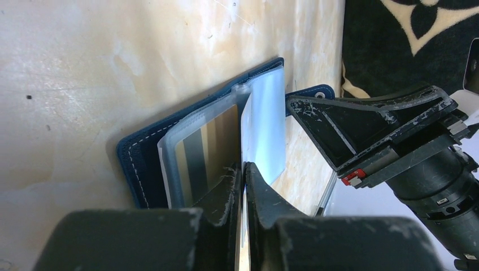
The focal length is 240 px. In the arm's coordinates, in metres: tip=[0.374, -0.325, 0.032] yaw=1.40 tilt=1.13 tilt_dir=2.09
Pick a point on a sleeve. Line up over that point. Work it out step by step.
Sleeve: pixel (264, 127)
Where the gripper would land: (218, 161)
Offset right in the image ~ 0.044 m
Offset up in the image ~ 0.016 m
Image right, in the arm's axes = (cos(yaw), sin(yaw)) = (cos(1.40), sin(1.40)) = (0.170, 0.985)
Image up, in the arm's axes = (-sin(yaw), cos(yaw)) = (-0.985, 0.170)
Move = offset right * image right + offset up * image up = 0.044 * (0.170, 0.985) + 0.016 * (-0.985, 0.170) = (-0.008, 0.046) m
New position = tip + move = (0.374, -0.325) + (-0.008, 0.046) = (0.366, -0.279) m
Distance to move = sqrt((-0.008)**2 + 0.046**2) = 0.047 m
Lined up to begin with (within 0.02 m)? 0.047 >= 0.02, so no
